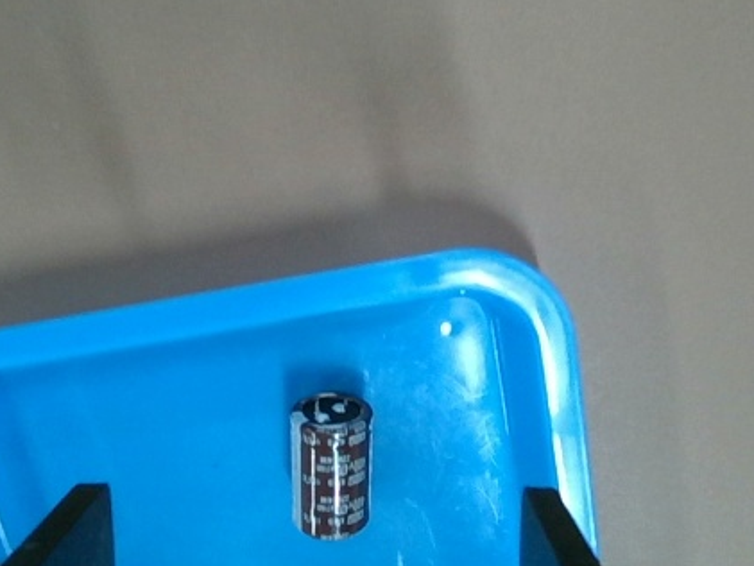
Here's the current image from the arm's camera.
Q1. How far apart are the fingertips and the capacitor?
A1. 84 mm

